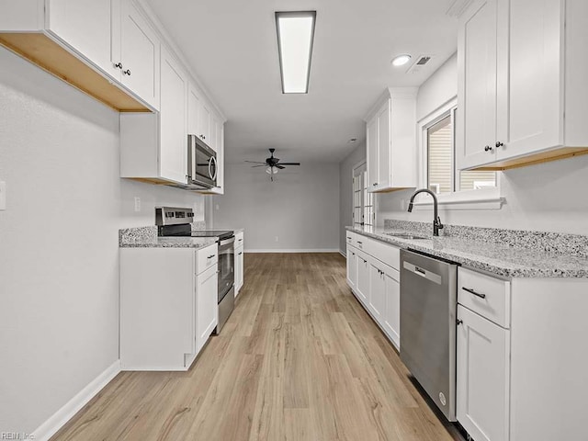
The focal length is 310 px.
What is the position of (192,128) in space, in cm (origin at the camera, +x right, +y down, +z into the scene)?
(-102, -93, 311)

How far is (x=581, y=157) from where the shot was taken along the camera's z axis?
151 cm

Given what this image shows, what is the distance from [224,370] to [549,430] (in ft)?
5.80

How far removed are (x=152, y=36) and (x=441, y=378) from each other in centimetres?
279

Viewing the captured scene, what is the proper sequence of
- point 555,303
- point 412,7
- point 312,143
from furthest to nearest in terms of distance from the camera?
1. point 312,143
2. point 412,7
3. point 555,303

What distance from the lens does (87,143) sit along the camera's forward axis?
1840mm

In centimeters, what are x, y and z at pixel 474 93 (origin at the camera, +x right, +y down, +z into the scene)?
(111, -78, 191)

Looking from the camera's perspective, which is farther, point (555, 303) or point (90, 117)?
point (90, 117)

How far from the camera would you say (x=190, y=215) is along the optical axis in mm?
3744

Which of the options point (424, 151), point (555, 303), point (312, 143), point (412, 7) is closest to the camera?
point (555, 303)

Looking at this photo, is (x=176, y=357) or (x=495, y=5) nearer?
(x=495, y=5)

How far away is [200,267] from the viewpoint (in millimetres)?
2301

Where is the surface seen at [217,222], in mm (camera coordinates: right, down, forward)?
(-2141, 64, 8672)

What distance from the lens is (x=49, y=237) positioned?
1.53 metres

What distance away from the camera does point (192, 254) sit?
7.21 ft

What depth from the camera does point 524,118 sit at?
1527 mm

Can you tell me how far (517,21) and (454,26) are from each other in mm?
895

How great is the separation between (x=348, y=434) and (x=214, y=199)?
7.54m

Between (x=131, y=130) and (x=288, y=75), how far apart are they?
1607mm

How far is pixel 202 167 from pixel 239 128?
2.10m

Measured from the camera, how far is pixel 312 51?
2670 millimetres

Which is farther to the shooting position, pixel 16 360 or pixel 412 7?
pixel 412 7

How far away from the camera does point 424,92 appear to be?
10.8 ft
